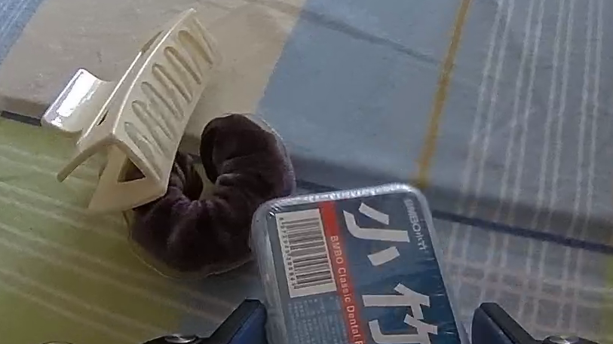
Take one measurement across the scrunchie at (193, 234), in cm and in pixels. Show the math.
True span ≈ 5.6 cm
Edges: (167, 265), (270, 130)
Apparent span = √((270 - 167)² + (265 - 130)²) = 170 px
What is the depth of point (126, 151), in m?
0.17
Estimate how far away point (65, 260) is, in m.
0.20
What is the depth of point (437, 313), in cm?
12.9
